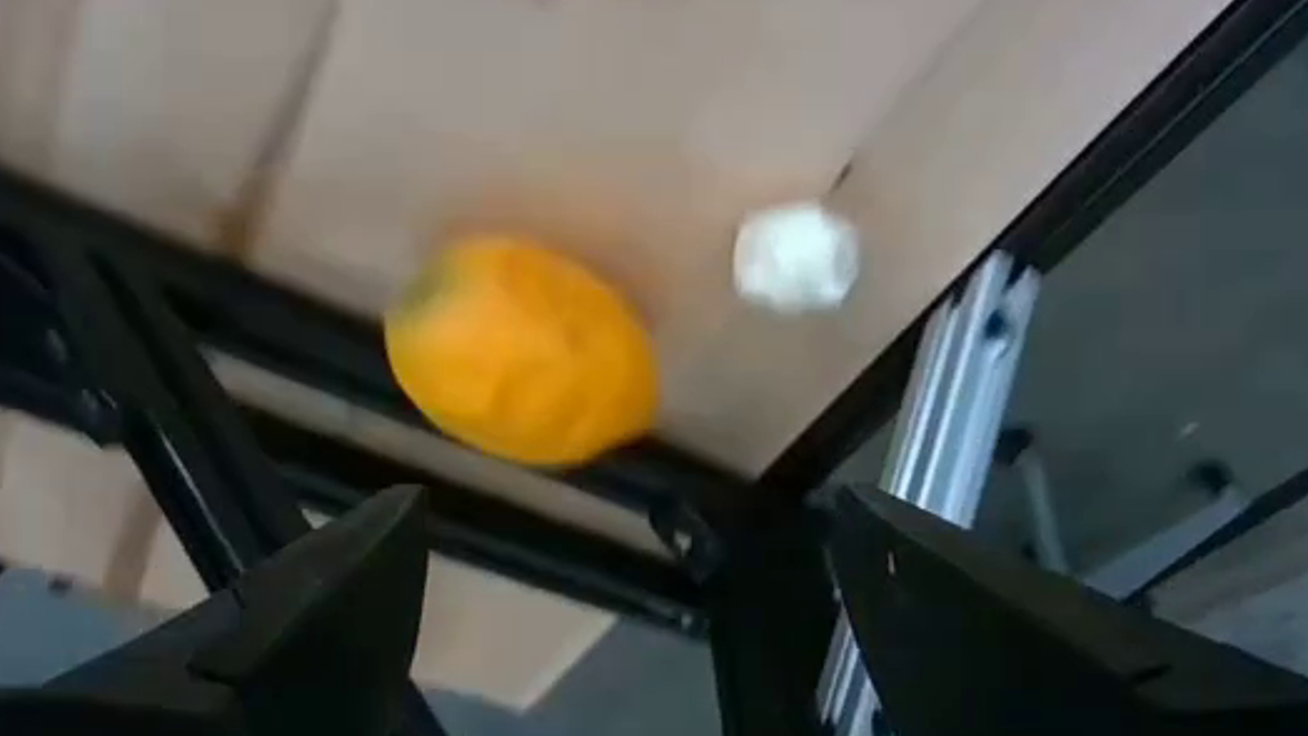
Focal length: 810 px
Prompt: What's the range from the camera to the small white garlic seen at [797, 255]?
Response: I'd say 0.214 m.

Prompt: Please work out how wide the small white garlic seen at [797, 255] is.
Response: About 0.034 m.

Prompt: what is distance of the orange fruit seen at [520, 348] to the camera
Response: It's roughly 0.198 m from the lens.

